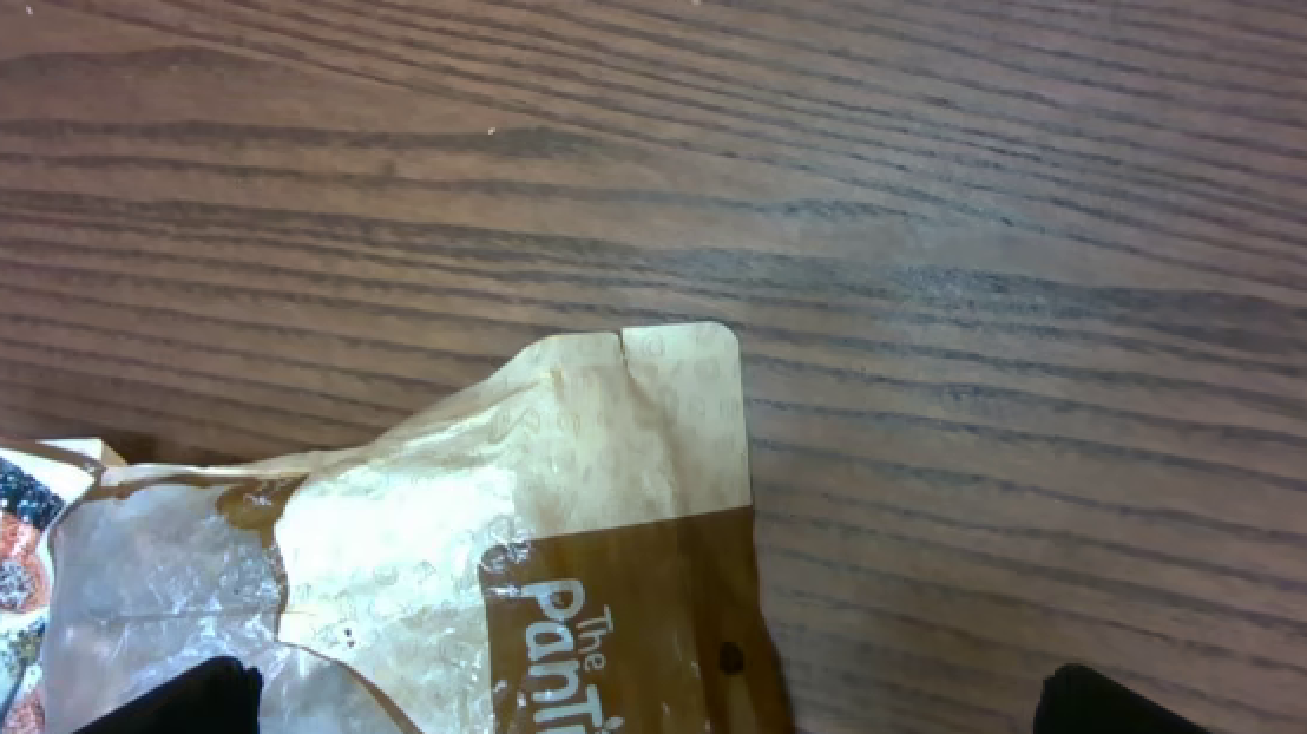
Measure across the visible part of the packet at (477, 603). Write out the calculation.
Actual span ≈ 17.3 cm
Edges: (46, 635), (755, 584)
Apparent span = √((755 − 46)² + (635 − 584)²) = 711 px
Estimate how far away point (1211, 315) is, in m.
0.161
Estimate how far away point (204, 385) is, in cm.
20.7
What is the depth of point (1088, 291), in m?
0.166
